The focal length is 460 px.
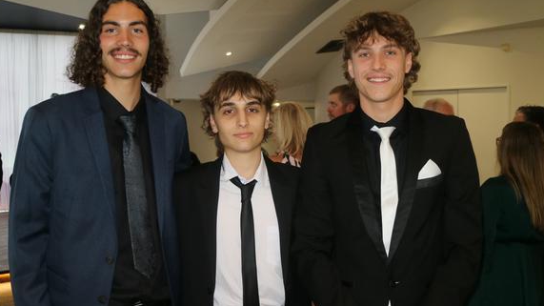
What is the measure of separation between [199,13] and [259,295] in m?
10.8

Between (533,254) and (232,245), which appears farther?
(533,254)

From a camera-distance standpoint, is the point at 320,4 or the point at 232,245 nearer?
the point at 232,245

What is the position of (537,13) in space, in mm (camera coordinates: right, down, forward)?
(3874, -2028, 6812)

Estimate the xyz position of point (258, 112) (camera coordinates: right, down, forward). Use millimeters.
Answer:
(-59, -176, 2039)

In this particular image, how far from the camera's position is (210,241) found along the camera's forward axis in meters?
1.80

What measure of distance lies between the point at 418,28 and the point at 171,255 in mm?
7937

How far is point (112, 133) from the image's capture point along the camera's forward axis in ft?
5.72

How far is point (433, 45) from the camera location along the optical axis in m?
8.40

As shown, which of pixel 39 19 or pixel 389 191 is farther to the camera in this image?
pixel 39 19

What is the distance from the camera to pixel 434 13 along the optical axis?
8319mm

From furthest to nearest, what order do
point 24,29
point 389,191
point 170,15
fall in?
point 170,15 > point 24,29 > point 389,191

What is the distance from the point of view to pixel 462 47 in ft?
26.5

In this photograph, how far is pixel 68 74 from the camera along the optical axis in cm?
203

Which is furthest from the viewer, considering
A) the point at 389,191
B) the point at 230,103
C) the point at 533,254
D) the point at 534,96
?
the point at 534,96

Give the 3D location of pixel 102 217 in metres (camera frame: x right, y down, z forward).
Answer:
(-0.59, 0.23, 1.61)

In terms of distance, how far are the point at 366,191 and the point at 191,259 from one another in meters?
0.74

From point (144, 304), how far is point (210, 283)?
9.8 inches

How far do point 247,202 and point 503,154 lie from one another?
177 cm

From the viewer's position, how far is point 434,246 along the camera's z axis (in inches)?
62.1

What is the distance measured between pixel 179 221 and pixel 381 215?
2.63ft

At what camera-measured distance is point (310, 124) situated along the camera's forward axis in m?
3.65

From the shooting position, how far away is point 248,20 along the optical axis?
891 cm
